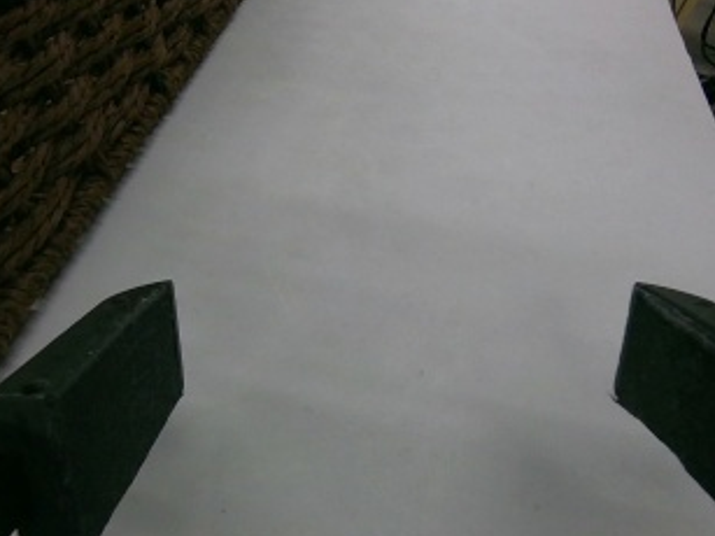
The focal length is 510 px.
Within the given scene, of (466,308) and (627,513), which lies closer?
(627,513)

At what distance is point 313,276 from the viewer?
144mm

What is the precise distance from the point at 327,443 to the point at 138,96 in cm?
12.6

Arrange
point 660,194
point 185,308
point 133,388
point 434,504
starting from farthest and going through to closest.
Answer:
1. point 660,194
2. point 185,308
3. point 434,504
4. point 133,388

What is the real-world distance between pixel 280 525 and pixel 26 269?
0.287ft

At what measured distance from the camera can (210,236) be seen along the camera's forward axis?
5.91 inches

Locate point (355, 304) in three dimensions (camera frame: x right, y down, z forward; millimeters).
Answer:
(-1, 10, 139)

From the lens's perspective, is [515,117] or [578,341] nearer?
[578,341]

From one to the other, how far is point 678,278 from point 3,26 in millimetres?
187

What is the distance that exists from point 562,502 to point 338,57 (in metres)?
0.18

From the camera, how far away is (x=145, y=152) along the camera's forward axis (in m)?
0.17

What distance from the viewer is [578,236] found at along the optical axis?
0.16 m

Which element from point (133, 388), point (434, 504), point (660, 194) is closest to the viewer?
point (133, 388)

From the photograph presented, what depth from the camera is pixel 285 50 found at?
21.7 centimetres

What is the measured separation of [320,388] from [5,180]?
0.09 m

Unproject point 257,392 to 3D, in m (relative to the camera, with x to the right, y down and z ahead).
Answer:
(-0.024, 0.030, 0.121)

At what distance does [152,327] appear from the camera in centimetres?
8.1

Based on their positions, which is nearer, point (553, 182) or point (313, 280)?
point (313, 280)

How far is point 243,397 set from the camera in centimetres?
12.0

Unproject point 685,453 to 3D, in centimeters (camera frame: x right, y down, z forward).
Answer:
(5.0, 2.8, 7.7)

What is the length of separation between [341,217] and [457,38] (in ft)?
0.42

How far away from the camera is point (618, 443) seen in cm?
11.9

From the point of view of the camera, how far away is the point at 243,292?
0.14 m
